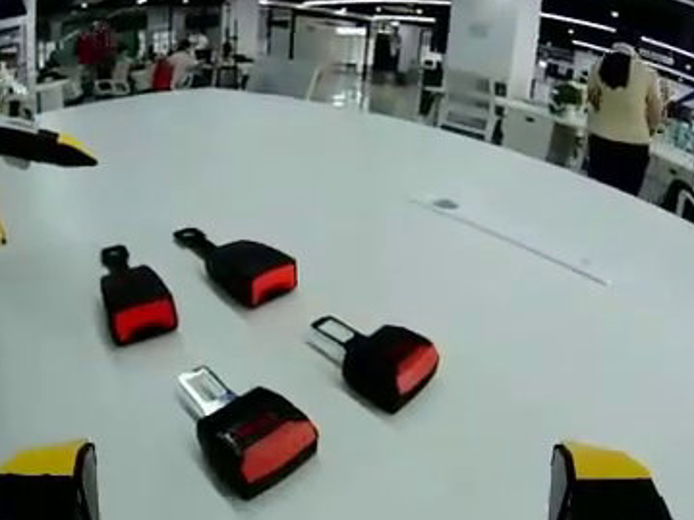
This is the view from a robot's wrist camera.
Pixel 617,252 is at a depth of 22.5 in.
The camera is separated from pixel 578,20 by 195.5 in.
The distance separating pixel 617,252 and pixel 234,207 is roughly 23.5 in.
In camera coordinates, pixel 495,445 has a depth of 8.8 in.
Between pixel 234,207 and pixel 362,414, the one closer to the camera is pixel 362,414.
